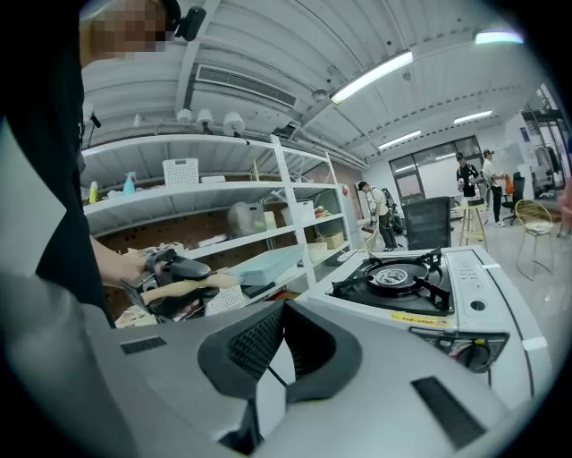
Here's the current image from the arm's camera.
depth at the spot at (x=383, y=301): 17.8 cm
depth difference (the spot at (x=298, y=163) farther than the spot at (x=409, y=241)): 54.7 cm
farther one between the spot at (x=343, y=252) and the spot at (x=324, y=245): the spot at (x=343, y=252)
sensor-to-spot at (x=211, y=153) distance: 103.2 cm
